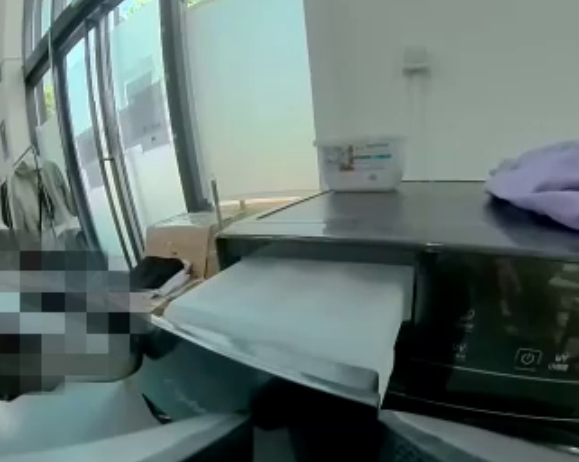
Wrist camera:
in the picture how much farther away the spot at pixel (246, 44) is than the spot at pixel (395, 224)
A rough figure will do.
114 cm.
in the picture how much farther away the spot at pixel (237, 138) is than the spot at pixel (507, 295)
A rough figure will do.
135 cm.
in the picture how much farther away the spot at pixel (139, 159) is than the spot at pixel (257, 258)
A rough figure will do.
166 cm.
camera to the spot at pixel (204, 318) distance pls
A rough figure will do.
16 cm.
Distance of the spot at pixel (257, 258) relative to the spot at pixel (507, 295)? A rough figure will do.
20 cm.
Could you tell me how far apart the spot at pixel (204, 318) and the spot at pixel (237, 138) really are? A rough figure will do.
147 cm.
